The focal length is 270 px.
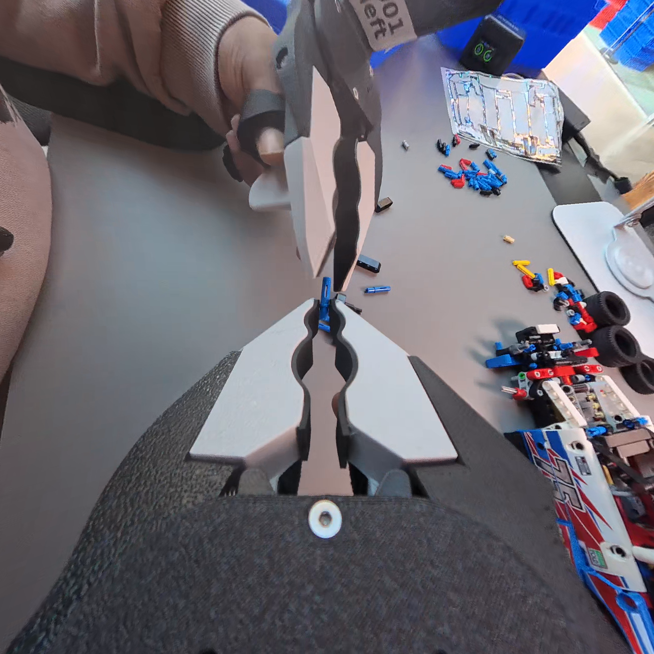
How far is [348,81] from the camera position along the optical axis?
15.5cm

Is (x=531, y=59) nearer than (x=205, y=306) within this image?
No

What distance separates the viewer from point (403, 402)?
77 mm

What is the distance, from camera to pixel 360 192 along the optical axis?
166mm

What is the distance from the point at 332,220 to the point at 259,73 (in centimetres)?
11.1

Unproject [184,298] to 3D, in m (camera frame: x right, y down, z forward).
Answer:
(-0.106, -0.021, 0.204)

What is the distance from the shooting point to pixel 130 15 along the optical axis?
0.578 feet

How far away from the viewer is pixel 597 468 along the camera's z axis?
19.4cm

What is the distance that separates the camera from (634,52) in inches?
118.36

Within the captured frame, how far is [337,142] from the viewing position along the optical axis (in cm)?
14.8

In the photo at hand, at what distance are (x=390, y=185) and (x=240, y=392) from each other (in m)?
0.307

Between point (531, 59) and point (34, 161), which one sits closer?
point (34, 161)

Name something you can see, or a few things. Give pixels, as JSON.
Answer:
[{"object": "small blue pin", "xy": [324, 304]}]

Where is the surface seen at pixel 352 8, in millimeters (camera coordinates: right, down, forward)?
(14, -184, 158)

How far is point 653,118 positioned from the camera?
8.594ft

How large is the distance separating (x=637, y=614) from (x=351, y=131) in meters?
0.347

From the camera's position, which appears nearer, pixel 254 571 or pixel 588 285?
pixel 254 571

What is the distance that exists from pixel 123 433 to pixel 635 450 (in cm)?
35.7
